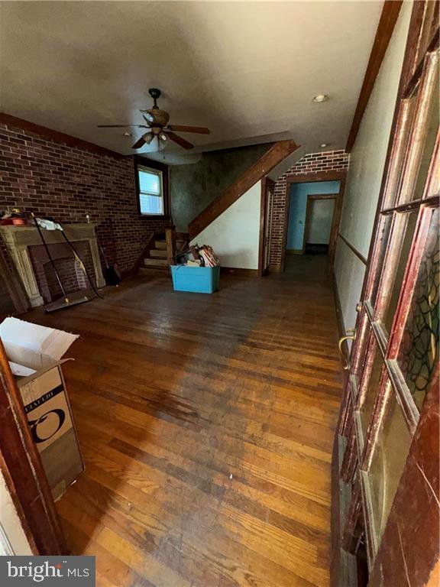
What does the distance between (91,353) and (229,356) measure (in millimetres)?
1347

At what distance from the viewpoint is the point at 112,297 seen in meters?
3.94

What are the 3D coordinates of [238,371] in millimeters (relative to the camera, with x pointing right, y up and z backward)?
(160, -663, -2027)

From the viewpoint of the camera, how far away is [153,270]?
5395 millimetres

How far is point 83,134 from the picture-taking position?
380 cm

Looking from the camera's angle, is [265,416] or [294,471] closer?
[294,471]

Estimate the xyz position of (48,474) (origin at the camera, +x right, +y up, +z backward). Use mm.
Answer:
(-787, -829, -1088)

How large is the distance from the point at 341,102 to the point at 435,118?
294 cm

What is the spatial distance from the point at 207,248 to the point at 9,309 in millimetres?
2909

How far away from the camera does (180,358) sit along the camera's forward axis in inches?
87.0

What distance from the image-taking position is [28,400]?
95 cm

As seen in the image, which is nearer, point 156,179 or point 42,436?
point 42,436

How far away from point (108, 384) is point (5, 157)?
137 inches

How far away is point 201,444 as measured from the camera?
139 centimetres

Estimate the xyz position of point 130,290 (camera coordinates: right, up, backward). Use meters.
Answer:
(-1.64, 0.06, -4.33)

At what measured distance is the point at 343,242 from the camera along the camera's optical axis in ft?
11.9

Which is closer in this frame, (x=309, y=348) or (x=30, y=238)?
(x=309, y=348)

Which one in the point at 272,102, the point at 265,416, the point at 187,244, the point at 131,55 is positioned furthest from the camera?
the point at 187,244

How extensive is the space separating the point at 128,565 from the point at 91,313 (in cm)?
286

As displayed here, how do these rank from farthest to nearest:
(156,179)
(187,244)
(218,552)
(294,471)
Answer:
(156,179), (187,244), (294,471), (218,552)

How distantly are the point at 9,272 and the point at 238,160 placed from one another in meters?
4.99

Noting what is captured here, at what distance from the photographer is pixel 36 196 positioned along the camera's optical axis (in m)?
3.57

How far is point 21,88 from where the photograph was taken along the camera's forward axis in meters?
2.50
